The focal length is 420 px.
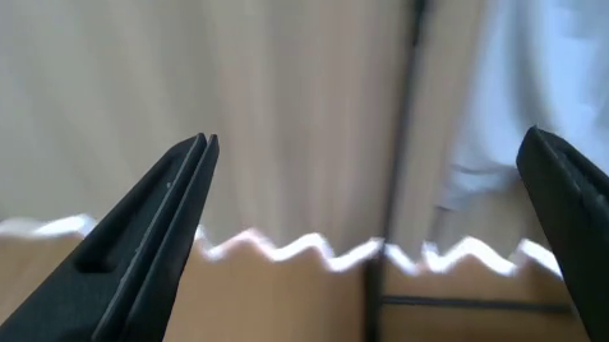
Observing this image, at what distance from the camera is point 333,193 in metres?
1.067

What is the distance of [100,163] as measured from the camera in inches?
42.37

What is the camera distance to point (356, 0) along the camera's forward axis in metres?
0.719

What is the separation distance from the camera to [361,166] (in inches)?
38.86

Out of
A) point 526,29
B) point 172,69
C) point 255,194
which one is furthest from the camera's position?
point 255,194

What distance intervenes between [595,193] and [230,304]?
107.6 centimetres

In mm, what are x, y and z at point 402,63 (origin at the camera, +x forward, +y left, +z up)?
(809, -193, 213)

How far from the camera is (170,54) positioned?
2.774ft

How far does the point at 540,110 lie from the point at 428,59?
22.7 cm

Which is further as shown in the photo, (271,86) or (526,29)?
(271,86)

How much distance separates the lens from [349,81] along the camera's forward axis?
0.835m

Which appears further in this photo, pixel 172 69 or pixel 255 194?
pixel 255 194

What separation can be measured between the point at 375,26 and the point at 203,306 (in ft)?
2.683

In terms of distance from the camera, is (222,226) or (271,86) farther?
(222,226)

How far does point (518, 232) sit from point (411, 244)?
0.949ft

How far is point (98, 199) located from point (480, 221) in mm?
1033

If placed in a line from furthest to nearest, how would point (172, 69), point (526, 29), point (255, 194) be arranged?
point (255, 194), point (172, 69), point (526, 29)

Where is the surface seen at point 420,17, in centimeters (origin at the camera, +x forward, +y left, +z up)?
(74.4, -21.1, 28.1)

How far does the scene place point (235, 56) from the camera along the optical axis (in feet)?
2.767

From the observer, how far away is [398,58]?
31.58 inches

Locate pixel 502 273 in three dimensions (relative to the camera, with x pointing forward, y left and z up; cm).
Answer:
(113.6, -55.4, -28.9)

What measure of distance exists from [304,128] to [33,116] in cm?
61.4

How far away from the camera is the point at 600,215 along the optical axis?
0.129 metres
